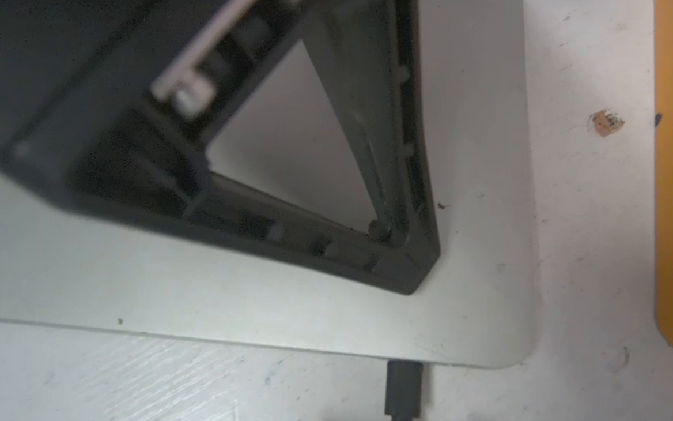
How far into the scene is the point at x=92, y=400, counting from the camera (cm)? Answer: The camera is 11.6 cm from the point at x=92, y=400.
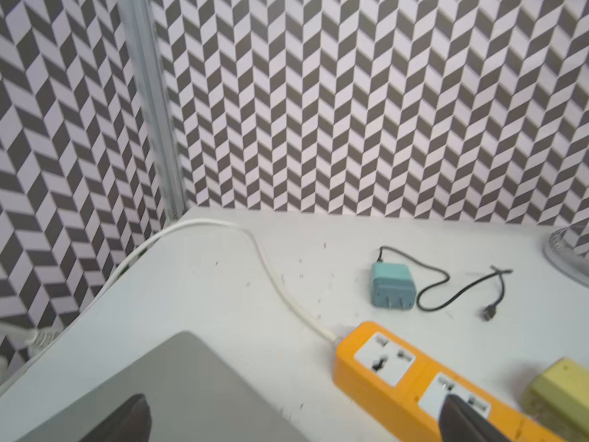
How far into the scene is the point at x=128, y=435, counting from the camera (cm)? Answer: The camera is 7.5 cm from the point at x=128, y=435.
